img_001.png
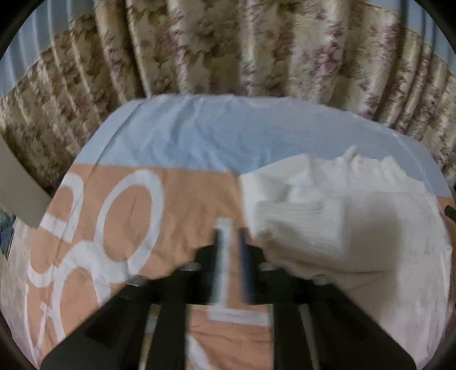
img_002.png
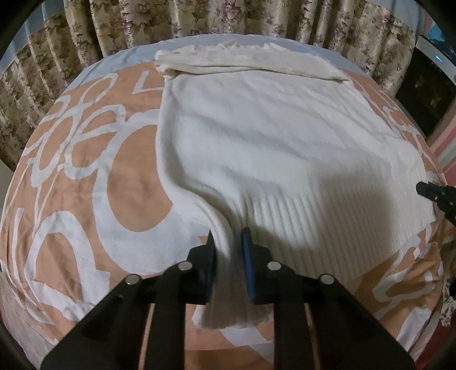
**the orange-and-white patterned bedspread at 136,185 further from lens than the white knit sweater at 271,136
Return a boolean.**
False

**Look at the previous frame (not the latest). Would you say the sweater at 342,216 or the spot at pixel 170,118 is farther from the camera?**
The spot at pixel 170,118

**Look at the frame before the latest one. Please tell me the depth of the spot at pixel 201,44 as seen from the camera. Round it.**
39 centimetres

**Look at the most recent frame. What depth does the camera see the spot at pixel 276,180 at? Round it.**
15 centimetres

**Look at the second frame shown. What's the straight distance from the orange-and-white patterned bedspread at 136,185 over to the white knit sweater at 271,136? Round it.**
14 centimetres

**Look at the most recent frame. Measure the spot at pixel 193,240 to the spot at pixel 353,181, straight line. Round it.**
16 centimetres

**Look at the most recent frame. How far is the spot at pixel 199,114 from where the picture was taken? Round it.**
19 centimetres

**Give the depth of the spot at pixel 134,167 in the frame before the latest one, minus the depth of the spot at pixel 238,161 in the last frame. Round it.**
8 centimetres

